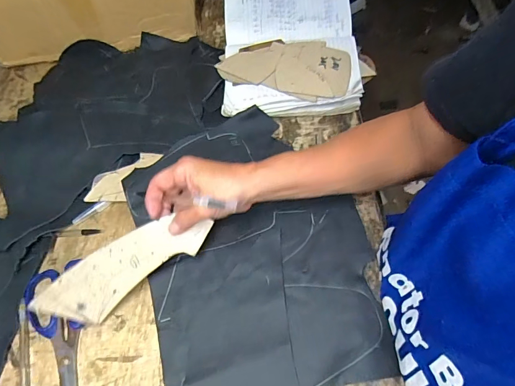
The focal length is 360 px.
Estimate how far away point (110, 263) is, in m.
0.383
